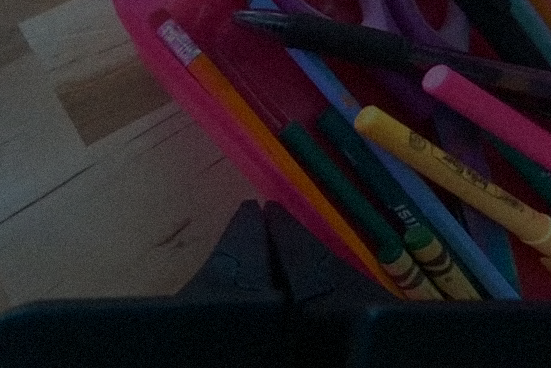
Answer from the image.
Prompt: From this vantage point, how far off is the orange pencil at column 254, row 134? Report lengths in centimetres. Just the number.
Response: 10.8

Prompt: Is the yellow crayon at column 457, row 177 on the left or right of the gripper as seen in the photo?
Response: right

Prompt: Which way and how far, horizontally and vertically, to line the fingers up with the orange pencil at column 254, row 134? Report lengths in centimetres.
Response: 0.4 to the left, 2.4 up

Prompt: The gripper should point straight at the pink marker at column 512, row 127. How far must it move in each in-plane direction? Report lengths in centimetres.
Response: 6.8 to the right, 2.6 up

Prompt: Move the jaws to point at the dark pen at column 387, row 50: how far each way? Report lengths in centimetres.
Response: 3.5 to the right, 4.6 up

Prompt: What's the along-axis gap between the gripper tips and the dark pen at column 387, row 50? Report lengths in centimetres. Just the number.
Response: 1.9

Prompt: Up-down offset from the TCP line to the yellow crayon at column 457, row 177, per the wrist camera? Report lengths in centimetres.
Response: 1.3 up

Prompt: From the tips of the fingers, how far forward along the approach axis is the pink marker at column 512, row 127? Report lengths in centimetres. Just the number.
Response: 0.7

